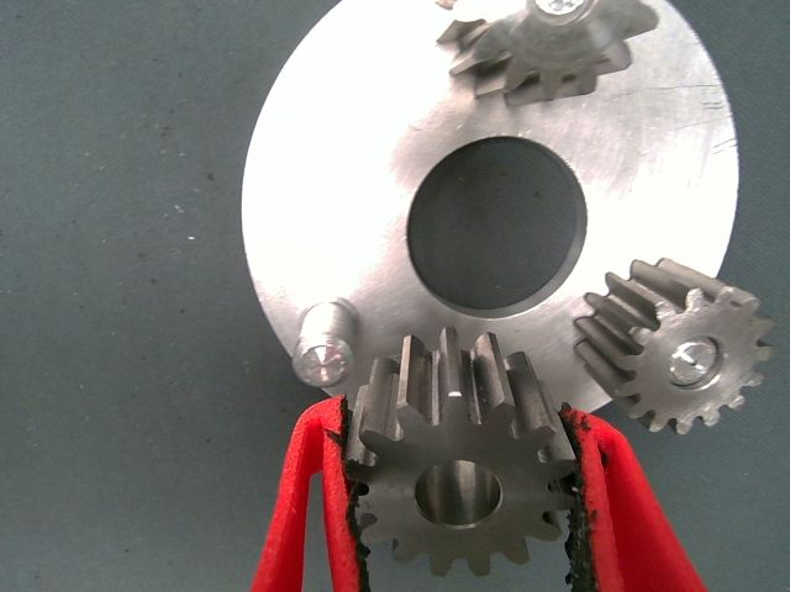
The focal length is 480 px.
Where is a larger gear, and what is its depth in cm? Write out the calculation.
Location: (459, 449)
Opposite edges: (352, 470), (566, 435)
Size in the image = sqrt((566 - 352)^2 + (470 - 435)^2) = 217 px
Physical size ≈ 3.8 cm
Distance from the camera = focal length * physical size / size in the image = 480 * 3.8 / 217 = 8.4 cm
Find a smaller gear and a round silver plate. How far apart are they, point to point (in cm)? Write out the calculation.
Smaller gear: pixel (673, 345), depth ≈ 12.0 cm
Round silver plate: pixel (365, 110), depth ≈ 12.4 cm
Difference in the image plane ≈ 9.8 cm
Depth difference = 12.4 - 12.0 = 0.4 cm
Distance = sqrt(difference in the image plane^2 + depth difference^2) = sqrt(9.8^2 + 0.4^2) = 9.8 cm
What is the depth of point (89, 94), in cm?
12.3
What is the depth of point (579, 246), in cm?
14.3
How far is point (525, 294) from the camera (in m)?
0.151
